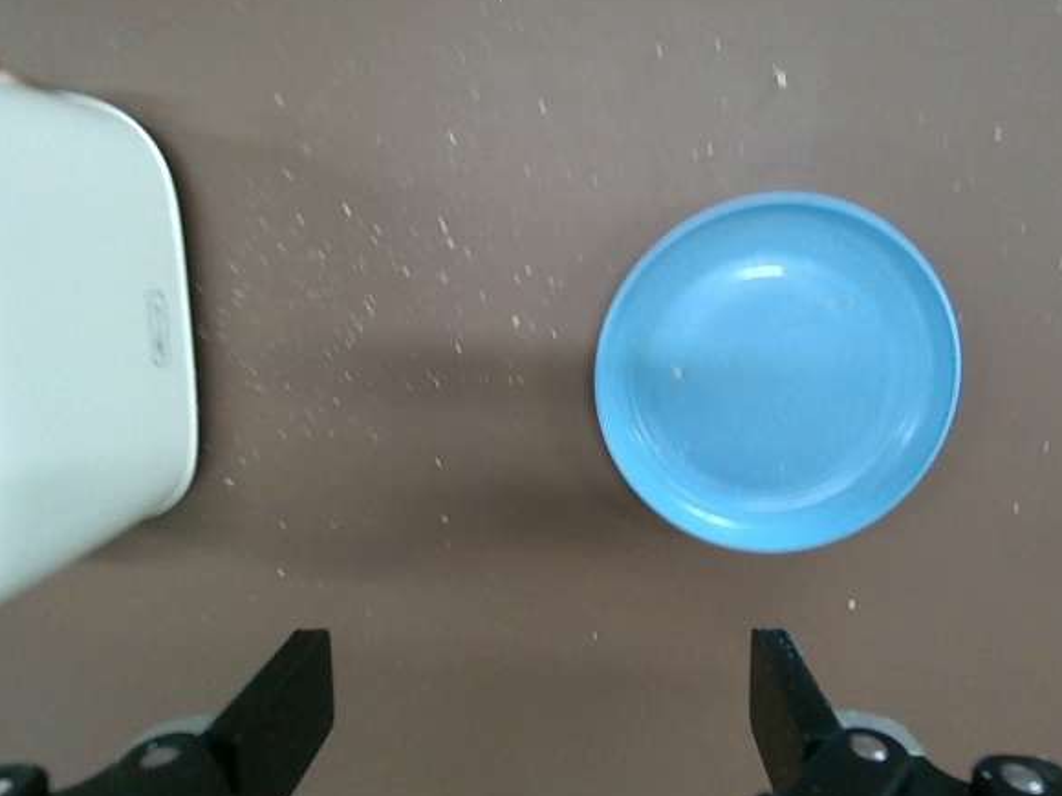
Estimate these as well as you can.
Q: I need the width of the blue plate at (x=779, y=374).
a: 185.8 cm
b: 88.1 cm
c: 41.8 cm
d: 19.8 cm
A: d
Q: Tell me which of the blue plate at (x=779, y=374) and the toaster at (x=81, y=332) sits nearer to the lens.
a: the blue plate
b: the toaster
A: b
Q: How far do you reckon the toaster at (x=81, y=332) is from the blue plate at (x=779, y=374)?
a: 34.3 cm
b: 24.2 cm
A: a
